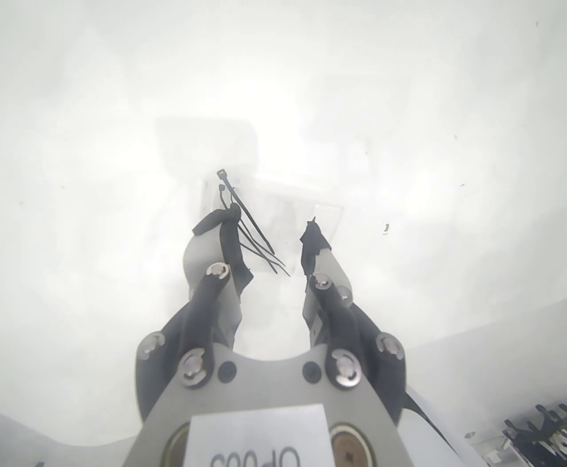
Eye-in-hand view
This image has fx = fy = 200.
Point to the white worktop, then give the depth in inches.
(398, 110), 6.0 inches
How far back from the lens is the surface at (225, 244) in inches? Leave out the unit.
4.3
